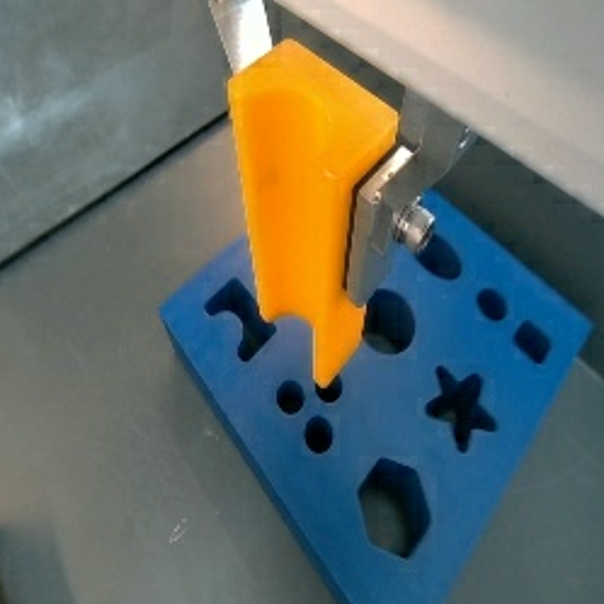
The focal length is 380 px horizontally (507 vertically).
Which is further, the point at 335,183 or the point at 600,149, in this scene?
the point at 335,183

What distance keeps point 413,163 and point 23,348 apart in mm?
351

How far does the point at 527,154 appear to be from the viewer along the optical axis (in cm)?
7.0

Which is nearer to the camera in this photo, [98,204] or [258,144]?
[258,144]

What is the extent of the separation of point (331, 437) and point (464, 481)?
8.4 centimetres

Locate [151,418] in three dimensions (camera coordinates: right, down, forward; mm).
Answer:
(-119, 69, 296)

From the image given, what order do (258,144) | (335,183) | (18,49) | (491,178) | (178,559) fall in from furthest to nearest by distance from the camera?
1. (18,49)
2. (491,178)
3. (178,559)
4. (258,144)
5. (335,183)

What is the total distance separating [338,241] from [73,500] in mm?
261

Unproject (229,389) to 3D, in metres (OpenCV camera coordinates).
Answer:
(-0.049, 0.044, 0.254)

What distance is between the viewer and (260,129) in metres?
0.125

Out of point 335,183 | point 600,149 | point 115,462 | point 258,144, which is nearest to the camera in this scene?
point 600,149

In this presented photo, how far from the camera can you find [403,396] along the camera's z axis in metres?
0.255

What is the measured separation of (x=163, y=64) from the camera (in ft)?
1.369

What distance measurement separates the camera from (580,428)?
0.301 m

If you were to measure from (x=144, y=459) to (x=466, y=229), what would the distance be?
294 mm

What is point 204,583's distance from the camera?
25.0 centimetres

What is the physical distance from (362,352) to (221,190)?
0.721ft

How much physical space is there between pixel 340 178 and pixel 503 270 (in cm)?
24.7

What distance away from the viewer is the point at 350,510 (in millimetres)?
224

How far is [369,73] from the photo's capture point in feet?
1.197

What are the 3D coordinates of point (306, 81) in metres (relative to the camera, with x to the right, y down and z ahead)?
(0.002, -0.053, 0.120)

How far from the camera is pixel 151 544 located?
0.848ft

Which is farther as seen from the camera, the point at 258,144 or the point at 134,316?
the point at 134,316
